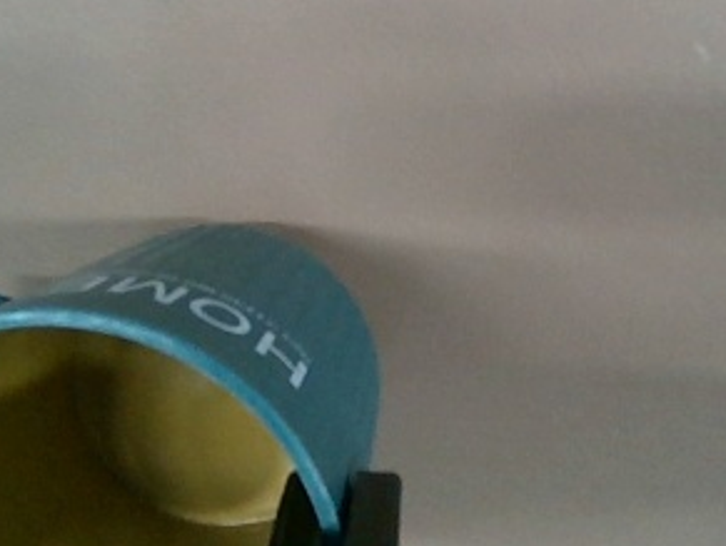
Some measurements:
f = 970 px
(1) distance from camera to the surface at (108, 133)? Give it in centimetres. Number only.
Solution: 24.1
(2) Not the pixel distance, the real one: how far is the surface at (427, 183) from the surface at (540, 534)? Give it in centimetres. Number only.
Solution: 10.6
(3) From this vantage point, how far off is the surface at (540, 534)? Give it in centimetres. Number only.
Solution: 27.3
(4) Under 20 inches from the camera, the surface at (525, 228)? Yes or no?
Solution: yes
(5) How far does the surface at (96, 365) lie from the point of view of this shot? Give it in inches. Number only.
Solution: 9.1
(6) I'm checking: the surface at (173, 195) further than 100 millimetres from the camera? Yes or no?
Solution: yes
